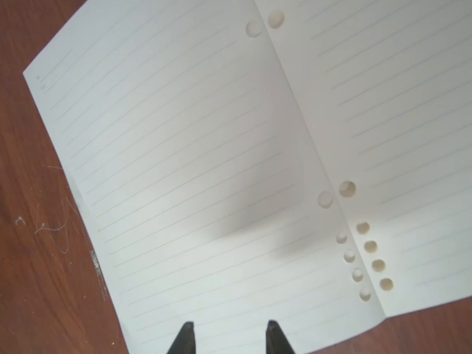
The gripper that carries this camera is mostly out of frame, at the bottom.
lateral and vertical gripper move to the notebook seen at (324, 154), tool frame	45 millimetres to the right, 53 millimetres up
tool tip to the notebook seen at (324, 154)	91 millimetres
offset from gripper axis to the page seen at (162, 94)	44 millimetres to the left, 77 millimetres up
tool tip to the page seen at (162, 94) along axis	87 millimetres
